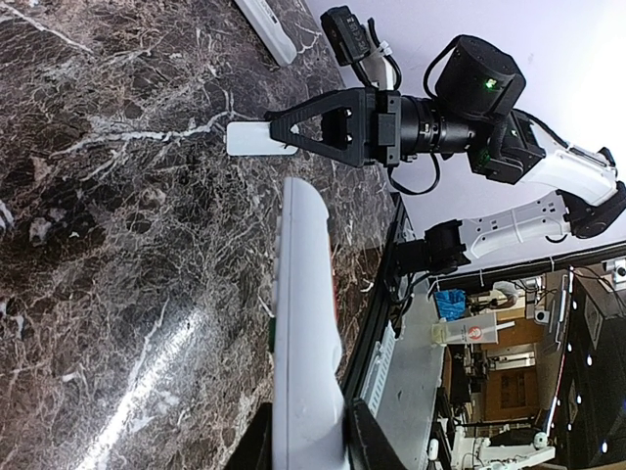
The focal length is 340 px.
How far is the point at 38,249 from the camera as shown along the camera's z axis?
0.467ft

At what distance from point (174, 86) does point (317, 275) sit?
0.744 ft

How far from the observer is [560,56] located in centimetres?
47.8

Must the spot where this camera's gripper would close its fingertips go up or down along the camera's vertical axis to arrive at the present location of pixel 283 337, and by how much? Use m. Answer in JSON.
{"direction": "up", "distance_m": 0.027}

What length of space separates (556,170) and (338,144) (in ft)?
0.86

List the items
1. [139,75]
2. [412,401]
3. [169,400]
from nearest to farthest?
[169,400], [139,75], [412,401]

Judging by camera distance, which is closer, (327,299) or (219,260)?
(327,299)

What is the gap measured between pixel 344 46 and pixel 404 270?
0.44m

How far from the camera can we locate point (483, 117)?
0.874 ft

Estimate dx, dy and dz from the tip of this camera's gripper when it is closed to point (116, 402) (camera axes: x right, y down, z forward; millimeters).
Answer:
(-115, 46, 70)

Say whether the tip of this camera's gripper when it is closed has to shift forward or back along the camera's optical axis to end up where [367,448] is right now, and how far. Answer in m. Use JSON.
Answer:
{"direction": "back", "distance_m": 0.028}

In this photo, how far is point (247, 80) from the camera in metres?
0.34

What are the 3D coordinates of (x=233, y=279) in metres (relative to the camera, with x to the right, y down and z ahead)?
(-0.059, 0.036, 0.272)

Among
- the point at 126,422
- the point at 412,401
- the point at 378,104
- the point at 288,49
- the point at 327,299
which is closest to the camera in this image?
the point at 327,299

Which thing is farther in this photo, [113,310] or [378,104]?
[378,104]

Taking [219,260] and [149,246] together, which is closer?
[149,246]

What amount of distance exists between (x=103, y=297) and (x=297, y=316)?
0.470 feet

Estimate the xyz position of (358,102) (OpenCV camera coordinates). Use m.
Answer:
(0.043, -0.106, 0.251)

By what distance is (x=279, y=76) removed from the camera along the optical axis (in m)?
0.40

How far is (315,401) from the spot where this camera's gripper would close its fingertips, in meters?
0.02

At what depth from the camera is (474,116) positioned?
0.870ft

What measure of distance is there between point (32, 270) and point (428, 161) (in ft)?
2.44

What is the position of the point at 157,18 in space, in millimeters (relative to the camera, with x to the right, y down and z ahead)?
(-131, -194, 236)

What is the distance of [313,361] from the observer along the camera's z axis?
8.3cm

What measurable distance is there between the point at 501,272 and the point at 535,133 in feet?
1.95

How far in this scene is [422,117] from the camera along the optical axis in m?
0.28

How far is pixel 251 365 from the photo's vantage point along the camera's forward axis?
26.8 cm
